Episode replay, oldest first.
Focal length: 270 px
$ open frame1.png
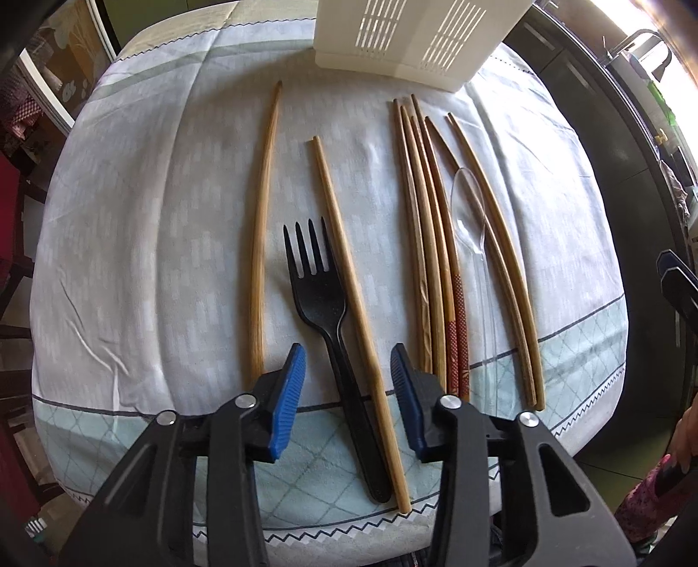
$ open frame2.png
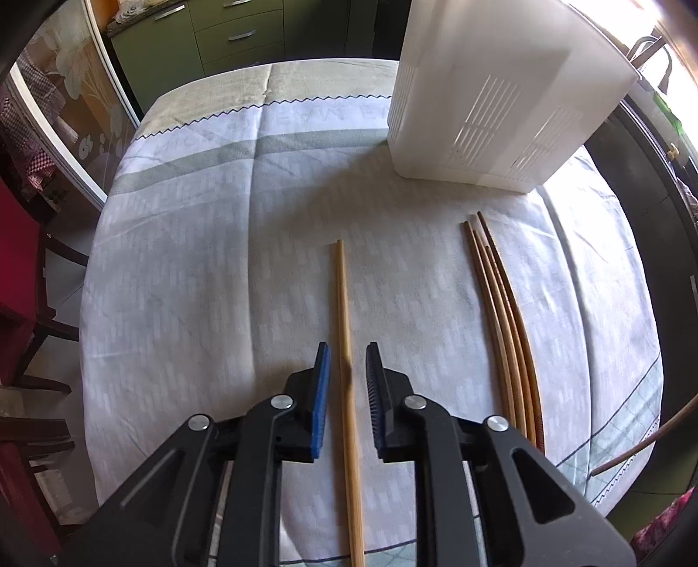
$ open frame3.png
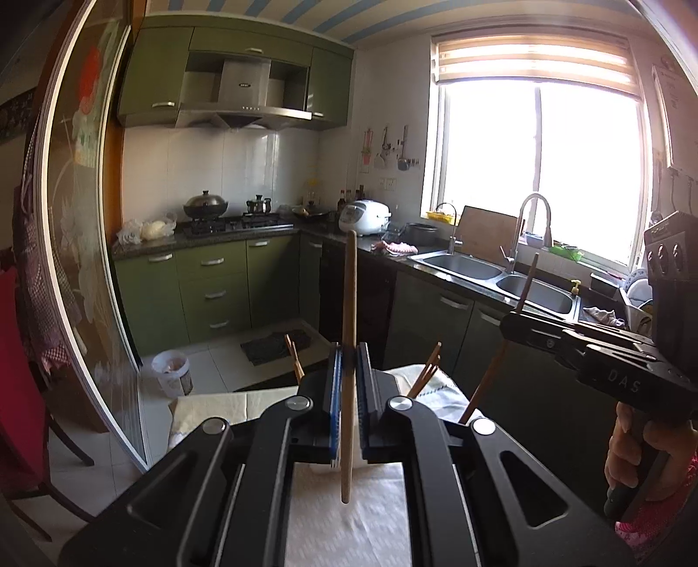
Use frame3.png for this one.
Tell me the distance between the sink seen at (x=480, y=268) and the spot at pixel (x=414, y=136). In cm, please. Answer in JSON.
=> {"answer_cm": 100.7}
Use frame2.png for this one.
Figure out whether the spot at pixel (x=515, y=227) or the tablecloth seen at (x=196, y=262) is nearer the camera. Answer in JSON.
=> {"answer": "tablecloth seen at (x=196, y=262)"}
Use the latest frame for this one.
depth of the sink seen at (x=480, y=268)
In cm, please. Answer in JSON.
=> {"answer_cm": 122.8}
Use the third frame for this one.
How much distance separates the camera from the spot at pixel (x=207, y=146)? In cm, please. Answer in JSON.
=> {"answer_cm": 165.1}
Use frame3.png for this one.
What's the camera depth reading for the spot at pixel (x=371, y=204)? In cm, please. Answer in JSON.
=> {"answer_cm": 161.6}
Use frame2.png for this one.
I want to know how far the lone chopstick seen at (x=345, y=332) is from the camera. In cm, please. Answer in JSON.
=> {"answer_cm": 13.9}
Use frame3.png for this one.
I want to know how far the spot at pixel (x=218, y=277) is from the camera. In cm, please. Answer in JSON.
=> {"answer_cm": 156.4}
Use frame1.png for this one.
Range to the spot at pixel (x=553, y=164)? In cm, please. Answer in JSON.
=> {"answer_cm": 19.6}
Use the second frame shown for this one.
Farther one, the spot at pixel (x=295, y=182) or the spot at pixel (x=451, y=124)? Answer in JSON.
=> {"answer": "spot at pixel (x=295, y=182)"}
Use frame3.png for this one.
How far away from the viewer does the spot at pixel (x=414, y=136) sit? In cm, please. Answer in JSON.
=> {"answer_cm": 157.3}
